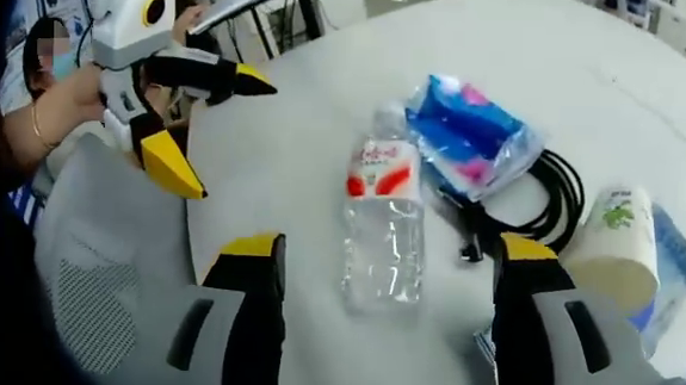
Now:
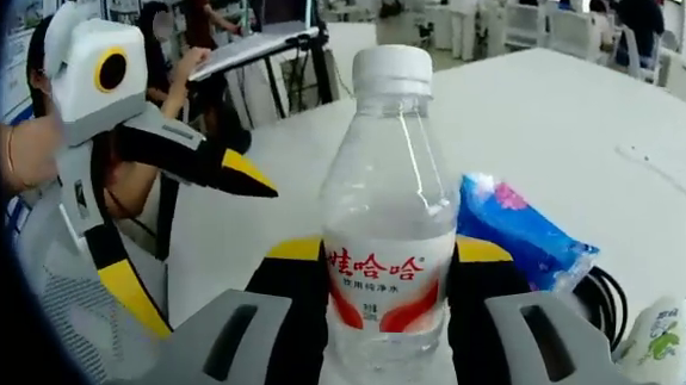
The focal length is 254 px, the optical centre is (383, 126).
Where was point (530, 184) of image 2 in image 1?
[495, 89]
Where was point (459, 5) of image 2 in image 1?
out of view
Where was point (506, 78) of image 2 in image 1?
[482, 8]
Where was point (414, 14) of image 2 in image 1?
out of view
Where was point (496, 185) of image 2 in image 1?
[462, 86]
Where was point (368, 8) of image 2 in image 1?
out of view
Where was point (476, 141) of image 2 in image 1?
[449, 57]
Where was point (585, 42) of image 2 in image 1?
out of view
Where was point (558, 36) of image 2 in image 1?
out of view
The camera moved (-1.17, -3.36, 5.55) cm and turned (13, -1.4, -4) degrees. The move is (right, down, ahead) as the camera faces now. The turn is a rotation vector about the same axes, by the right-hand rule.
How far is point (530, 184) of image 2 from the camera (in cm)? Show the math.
Match in image 1: (495, 89)
Lens distortion: too large to triangulate
Estimated depth ≈ 24.3 cm
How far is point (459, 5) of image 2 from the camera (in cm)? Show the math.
Match in image 1: out of view, so can't triangulate
Estimated depth ≈ 305.3 cm
